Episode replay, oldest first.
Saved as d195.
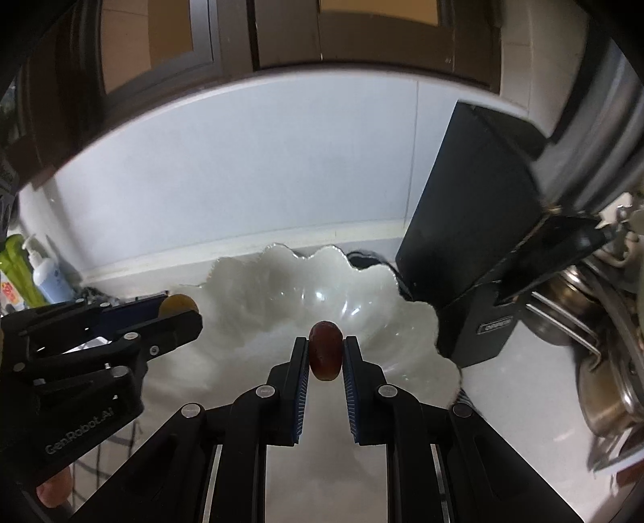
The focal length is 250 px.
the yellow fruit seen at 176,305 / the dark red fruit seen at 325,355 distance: 89 millimetres
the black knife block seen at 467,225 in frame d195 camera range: 150 millimetres
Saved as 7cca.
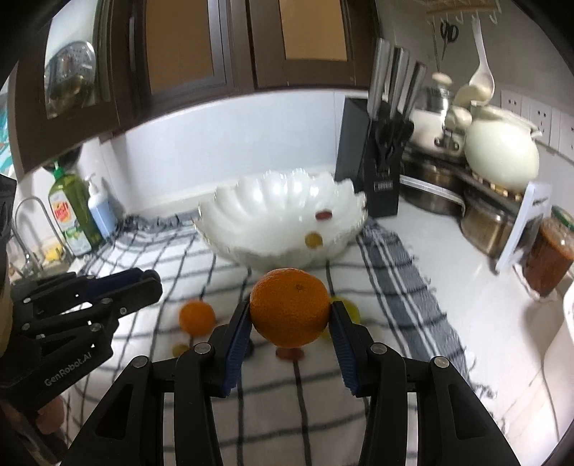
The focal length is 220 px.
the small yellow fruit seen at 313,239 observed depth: 330 millimetres
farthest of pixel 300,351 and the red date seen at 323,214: the red date seen at 323,214
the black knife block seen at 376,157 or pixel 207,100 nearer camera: the black knife block seen at 376,157
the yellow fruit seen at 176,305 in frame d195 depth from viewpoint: 125 millimetres
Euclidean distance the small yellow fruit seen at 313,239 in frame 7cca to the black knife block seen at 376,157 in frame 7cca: 187 millimetres
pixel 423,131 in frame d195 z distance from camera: 232 millimetres
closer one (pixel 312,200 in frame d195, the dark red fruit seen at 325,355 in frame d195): the dark red fruit seen at 325,355 in frame d195
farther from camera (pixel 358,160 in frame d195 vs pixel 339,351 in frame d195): pixel 358,160 in frame d195
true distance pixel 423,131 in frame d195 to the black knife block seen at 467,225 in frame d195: 155 millimetres
